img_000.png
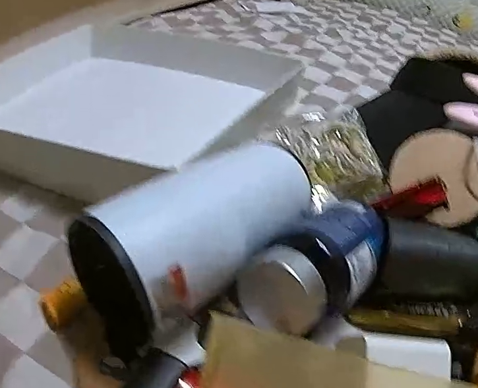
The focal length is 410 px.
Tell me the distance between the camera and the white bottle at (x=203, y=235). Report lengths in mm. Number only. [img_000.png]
175
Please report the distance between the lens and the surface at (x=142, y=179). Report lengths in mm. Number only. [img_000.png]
238
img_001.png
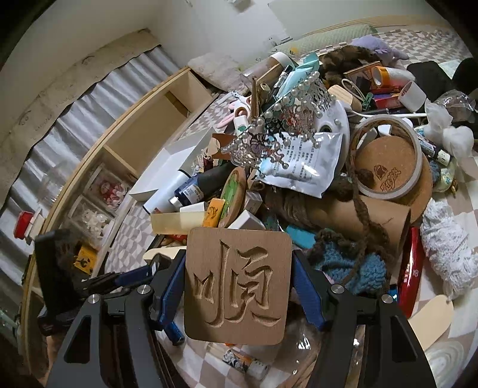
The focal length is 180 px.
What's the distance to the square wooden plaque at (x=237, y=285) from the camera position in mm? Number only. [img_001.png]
94
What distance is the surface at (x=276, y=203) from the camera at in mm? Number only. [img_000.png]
206
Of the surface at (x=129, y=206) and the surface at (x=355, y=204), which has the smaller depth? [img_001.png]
surface at (x=355, y=204)
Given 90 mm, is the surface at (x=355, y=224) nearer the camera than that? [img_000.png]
no
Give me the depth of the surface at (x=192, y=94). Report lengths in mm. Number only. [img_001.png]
1015
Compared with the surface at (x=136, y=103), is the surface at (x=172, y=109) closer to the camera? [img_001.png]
no
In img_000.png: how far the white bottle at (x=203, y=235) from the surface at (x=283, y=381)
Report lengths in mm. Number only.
75
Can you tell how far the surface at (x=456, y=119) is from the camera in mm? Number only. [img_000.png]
255
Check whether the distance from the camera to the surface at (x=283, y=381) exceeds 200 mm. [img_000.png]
no
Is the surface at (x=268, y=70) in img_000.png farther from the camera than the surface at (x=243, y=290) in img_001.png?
yes
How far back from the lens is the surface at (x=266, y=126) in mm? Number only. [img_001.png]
145
